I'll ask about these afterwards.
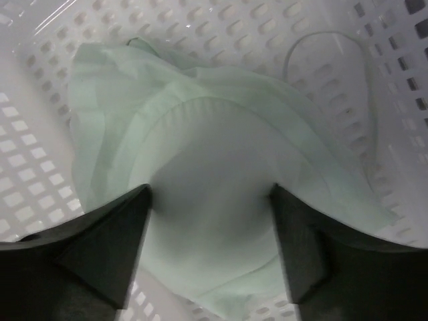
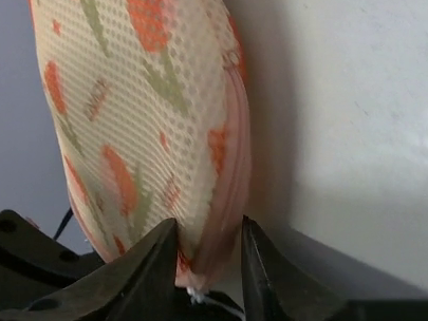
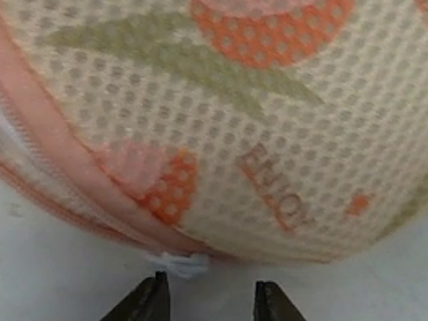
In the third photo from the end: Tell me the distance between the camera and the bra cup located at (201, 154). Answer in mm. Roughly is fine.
135

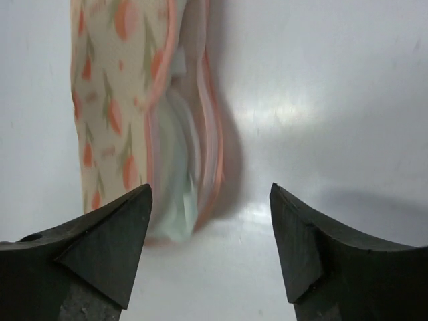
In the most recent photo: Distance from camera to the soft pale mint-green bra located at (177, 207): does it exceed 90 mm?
Yep

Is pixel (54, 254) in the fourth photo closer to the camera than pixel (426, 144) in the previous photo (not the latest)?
Yep

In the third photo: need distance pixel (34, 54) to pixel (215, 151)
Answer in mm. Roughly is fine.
38

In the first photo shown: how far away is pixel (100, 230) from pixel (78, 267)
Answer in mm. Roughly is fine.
16

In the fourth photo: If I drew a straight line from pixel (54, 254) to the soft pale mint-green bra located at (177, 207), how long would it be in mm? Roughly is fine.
158

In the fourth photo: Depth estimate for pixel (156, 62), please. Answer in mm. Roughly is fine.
195

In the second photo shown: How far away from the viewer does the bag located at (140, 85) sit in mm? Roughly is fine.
137

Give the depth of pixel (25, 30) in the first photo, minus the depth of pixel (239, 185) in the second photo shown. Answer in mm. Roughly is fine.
36

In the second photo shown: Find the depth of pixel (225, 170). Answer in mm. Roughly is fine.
126

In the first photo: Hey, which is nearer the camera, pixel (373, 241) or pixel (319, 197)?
pixel (373, 241)

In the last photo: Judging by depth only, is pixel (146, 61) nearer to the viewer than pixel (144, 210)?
Nope

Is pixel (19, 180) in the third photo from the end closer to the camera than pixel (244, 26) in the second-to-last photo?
Nope

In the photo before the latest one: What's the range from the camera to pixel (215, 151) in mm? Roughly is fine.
127

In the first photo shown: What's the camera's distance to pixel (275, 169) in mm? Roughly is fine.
138

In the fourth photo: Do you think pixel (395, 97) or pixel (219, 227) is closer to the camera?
pixel (395, 97)

